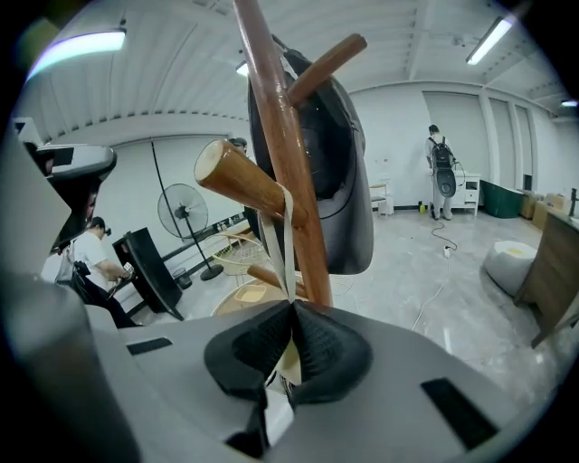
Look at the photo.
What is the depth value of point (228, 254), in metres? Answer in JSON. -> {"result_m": 3.829}
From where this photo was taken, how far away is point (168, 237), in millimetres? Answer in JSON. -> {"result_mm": 2943}
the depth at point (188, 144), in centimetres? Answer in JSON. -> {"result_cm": 326.0}
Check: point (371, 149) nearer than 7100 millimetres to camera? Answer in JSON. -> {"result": true}
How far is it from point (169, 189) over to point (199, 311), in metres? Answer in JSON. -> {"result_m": 2.450}
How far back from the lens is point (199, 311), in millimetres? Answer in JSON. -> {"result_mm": 1817}
